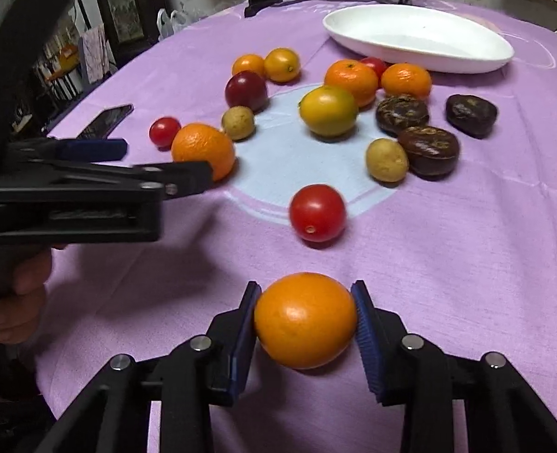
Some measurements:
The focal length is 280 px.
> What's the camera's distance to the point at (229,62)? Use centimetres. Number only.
32.6
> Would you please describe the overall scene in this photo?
A table covered with a light purple cloth holds a scattering of small round fruits or similar items in orange, red, yellow-green and dark brown, with a white dish at the far end. In the foreground, black gripper jaws are positioned on either side of an orange fruit. Another black gripper-like device reaches in from the left, with part of a person's hand visible beneath it.
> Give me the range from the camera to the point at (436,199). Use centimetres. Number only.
14.8
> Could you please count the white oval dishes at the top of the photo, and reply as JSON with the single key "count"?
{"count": 1}
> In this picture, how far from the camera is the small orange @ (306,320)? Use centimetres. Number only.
8.6
